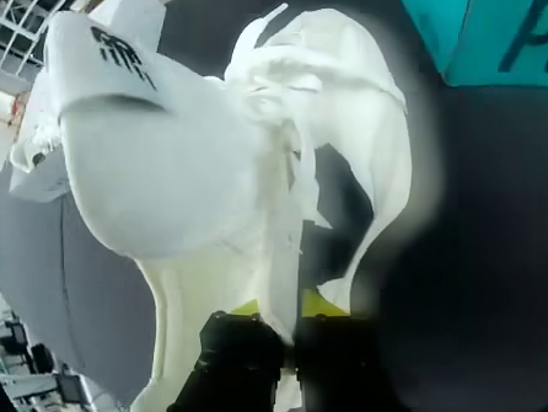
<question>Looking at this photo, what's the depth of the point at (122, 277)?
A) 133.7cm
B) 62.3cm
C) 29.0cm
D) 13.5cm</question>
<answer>C</answer>
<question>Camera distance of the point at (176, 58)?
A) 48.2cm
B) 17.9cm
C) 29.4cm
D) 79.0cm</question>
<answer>C</answer>
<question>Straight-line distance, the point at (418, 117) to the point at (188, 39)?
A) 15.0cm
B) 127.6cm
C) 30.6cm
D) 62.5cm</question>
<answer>C</answer>
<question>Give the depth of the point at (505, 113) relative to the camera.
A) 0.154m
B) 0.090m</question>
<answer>A</answer>
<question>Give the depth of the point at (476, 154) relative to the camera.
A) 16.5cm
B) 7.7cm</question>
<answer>A</answer>
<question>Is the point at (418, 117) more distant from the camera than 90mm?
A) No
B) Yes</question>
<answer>B</answer>
